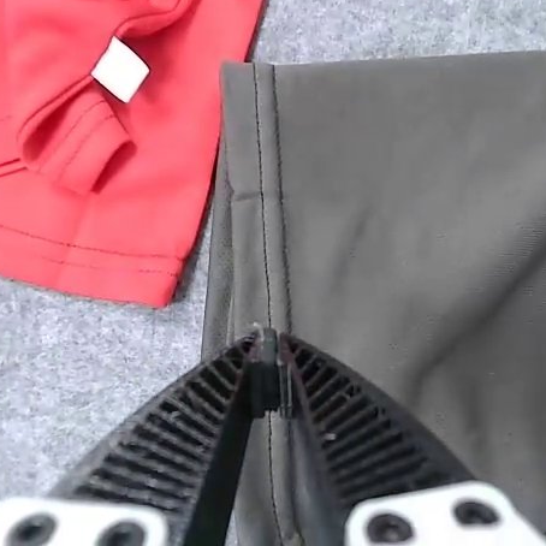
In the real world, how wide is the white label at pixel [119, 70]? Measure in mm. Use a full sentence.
The real width of the white label at pixel [119, 70] is roughly 17 mm.
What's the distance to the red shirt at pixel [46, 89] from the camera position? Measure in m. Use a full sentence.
The estimated depth of the red shirt at pixel [46, 89] from the camera is 0.19 m.
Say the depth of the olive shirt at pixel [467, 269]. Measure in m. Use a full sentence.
From the viewpoint of this photo, the olive shirt at pixel [467, 269] is 0.18 m away.
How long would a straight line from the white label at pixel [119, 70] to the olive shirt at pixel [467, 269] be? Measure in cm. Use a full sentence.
Measured point to point, the white label at pixel [119, 70] and the olive shirt at pixel [467, 269] are 14 cm apart.
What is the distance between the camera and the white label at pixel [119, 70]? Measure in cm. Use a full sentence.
From the lens, the white label at pixel [119, 70] is about 19 cm away.
